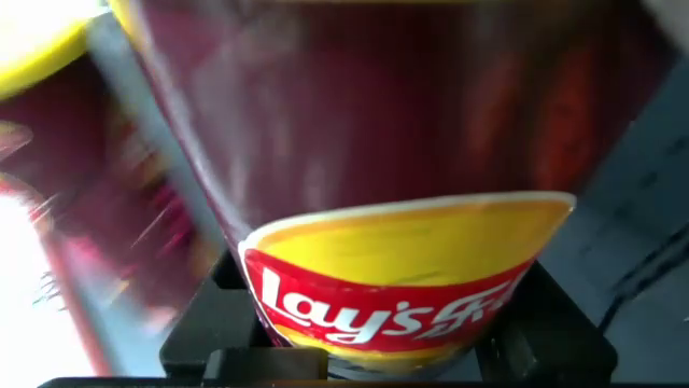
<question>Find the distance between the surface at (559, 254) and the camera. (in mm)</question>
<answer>Approximately 274 millimeters.</answer>
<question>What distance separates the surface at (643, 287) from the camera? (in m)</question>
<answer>Approximately 0.234 meters.</answer>
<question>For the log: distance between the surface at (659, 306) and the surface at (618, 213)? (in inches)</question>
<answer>Approximately 2.8 inches.</answer>
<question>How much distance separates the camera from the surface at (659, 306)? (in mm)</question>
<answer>Approximately 233 millimeters.</answer>
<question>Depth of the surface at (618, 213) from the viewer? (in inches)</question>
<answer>Approximately 8.8 inches.</answer>
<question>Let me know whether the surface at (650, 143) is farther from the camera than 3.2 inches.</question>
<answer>Yes.</answer>
